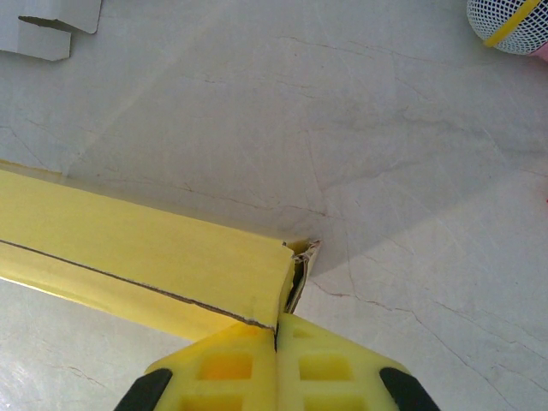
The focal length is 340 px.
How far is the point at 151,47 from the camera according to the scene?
0.253m

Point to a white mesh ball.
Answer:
(490,19)

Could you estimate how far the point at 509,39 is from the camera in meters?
0.183

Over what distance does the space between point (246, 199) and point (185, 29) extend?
0.447ft

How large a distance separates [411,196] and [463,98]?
2.77 inches

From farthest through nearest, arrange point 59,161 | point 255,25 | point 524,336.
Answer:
point 59,161, point 255,25, point 524,336

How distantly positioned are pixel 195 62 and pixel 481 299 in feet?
0.820

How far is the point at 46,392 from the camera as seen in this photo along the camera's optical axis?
0.837 feet

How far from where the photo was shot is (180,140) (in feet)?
0.805

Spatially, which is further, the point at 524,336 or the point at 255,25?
the point at 255,25

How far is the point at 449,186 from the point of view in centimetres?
21.2

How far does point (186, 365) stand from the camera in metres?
0.065

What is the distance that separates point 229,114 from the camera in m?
0.240

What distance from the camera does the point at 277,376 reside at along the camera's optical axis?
0.061 m

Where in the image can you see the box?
(172, 258)

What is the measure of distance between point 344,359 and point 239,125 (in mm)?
194

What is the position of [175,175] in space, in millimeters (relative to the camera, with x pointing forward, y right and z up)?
(245, -68, 23)

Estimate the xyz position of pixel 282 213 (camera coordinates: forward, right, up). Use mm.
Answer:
(230, 8, -5)

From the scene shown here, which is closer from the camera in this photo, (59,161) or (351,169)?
(351,169)
